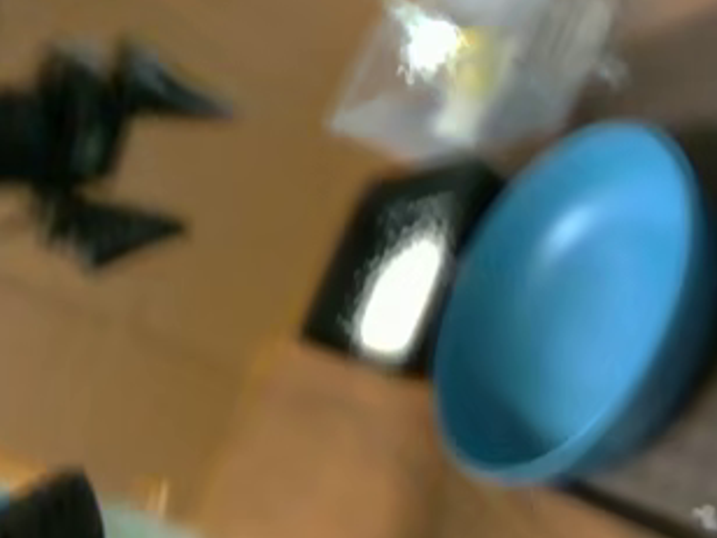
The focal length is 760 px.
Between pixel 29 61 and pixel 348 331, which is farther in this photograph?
pixel 29 61

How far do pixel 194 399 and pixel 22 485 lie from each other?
229mm

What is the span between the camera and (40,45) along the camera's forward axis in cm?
98.7

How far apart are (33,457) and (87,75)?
0.714 meters

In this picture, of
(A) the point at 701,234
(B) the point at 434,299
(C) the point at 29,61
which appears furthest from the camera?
(C) the point at 29,61

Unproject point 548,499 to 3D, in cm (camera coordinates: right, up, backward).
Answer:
(10.2, -12.3, -39.6)

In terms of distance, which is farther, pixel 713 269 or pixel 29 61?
pixel 29 61

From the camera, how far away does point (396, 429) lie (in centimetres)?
58.8

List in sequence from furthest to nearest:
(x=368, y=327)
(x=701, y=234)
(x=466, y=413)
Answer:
(x=368, y=327) → (x=466, y=413) → (x=701, y=234)

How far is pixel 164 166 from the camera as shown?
1.034 m

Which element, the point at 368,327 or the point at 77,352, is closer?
the point at 368,327

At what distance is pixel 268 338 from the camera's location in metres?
1.072

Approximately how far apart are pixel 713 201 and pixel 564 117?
196mm

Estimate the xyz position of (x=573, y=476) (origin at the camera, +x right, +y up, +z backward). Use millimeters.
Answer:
(105, -101, -359)

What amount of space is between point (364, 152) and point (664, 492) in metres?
0.833

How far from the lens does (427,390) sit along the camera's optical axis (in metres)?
0.572

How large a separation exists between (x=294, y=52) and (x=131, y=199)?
0.301 m

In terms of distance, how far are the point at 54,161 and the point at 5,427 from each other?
2.217ft

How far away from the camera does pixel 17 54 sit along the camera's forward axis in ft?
3.216

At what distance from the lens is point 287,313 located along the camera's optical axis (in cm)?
107.8

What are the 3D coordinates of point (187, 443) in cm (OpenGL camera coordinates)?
(-22.5, -23.3, -105.0)

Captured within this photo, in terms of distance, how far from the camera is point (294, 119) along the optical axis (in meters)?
1.078

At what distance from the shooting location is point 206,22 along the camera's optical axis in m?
1.042
